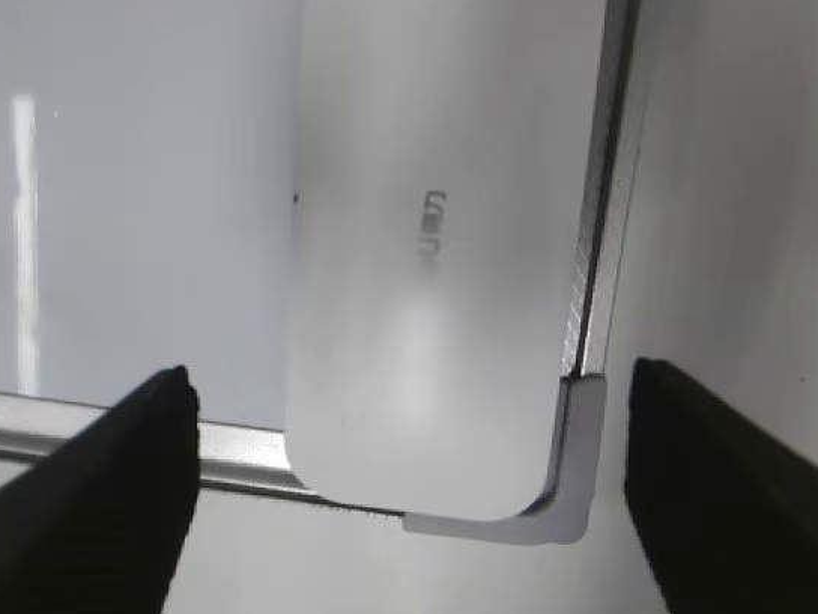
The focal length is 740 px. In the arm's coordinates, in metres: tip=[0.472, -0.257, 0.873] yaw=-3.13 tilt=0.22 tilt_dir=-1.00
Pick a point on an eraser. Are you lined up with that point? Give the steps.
Eraser: at (435, 211)
Going straight down, the gripper lands at: (430, 316)
Gap right in the image ~ 0.000 m
Gap up in the image ~ 0.025 m
Image right, in the arm's axes = (cos(yaw), sin(yaw)) = (cos(-3.13), sin(-3.13)) = (-1.000, -0.012)
Image up, in the arm's axes = (-sin(yaw), cos(yaw)) = (0.012, -1.000)
Move = gap right * image right + gap up * image up = 0.000 * (-1.000, -0.012) + 0.025 * (0.012, -1.000) = (0.000, -0.025) m
Goal = tip + move = (0.472, -0.257) + (0.000, -0.025) = (0.472, -0.282) m
Distance to move = sqrt(0.000**2 + (-0.025)**2) = 0.025 m
Lined up (within 0.02 m)? 0.025 >= 0.02, so no
